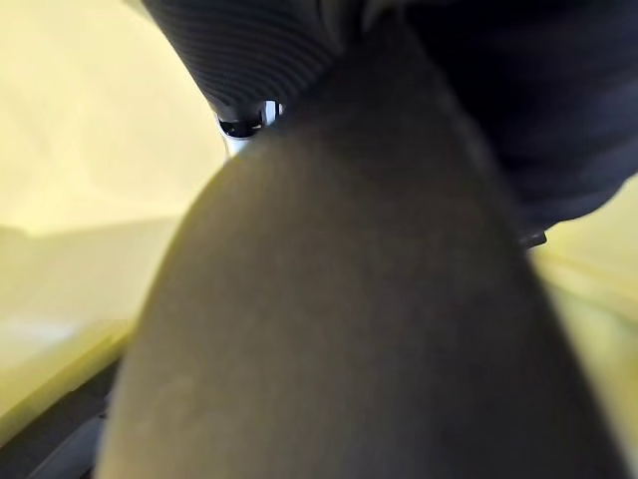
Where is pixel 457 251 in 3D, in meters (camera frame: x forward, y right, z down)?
(0.055, 0.023, -0.001)

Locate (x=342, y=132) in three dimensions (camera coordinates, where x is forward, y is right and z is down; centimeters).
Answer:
(6.7, 0.4, -2.7)

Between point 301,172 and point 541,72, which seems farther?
point 301,172

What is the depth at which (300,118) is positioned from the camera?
0.072m

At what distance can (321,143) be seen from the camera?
0.223 ft

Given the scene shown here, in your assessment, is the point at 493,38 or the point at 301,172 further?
the point at 301,172

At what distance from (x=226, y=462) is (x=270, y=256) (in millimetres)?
37

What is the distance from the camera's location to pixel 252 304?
6.2cm

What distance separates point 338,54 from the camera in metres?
0.067

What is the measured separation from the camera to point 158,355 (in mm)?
67

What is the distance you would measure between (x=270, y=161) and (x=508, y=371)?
0.206 ft

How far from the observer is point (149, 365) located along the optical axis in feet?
0.219

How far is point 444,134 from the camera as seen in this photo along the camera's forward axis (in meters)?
0.061

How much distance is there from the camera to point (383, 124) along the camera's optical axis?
0.064 metres

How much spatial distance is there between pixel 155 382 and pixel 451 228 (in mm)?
66

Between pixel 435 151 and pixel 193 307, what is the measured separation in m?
0.059

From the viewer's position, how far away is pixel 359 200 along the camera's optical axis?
0.061 meters

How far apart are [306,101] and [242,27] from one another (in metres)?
0.019

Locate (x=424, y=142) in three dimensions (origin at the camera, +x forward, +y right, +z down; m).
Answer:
(0.061, 0.019, -0.023)
